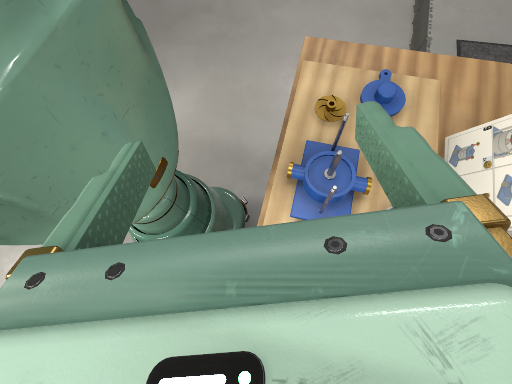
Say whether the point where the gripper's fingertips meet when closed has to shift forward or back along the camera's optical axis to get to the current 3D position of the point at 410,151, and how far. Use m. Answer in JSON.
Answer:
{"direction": "back", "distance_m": 0.050}

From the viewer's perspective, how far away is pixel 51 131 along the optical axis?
32.1cm

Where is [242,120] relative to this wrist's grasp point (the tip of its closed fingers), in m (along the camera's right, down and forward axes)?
(-0.078, -0.408, 1.569)

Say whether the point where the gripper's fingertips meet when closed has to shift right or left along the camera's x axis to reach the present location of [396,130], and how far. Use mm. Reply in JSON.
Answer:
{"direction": "right", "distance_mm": 59}

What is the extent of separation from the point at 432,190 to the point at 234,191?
1.491 meters

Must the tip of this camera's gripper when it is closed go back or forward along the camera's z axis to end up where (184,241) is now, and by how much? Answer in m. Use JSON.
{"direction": "back", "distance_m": 0.081}

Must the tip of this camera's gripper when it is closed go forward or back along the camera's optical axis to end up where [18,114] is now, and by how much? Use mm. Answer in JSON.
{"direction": "forward", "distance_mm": 131}

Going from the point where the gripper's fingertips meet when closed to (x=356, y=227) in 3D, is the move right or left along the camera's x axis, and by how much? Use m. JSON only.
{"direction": "right", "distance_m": 0.026}

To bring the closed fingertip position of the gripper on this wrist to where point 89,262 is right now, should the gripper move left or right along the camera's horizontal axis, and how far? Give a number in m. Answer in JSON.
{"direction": "left", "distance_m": 0.037}

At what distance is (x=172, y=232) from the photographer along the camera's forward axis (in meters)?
0.830

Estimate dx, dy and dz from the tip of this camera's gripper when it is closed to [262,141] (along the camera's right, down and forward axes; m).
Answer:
(0.042, -0.269, 1.511)

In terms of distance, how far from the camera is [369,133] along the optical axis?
12.3 centimetres

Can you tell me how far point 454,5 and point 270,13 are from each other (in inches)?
45.01

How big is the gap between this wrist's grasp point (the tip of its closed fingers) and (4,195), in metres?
0.301

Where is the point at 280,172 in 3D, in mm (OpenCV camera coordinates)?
(56, -45, 650)

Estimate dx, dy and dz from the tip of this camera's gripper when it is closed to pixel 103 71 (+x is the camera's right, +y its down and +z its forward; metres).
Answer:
(-0.192, -0.127, 0.213)

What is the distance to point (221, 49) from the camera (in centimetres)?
192.2

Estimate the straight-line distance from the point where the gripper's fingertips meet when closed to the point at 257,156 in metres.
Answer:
1.490

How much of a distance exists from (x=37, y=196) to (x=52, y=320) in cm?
35.5

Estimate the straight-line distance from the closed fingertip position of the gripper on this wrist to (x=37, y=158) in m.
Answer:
0.295
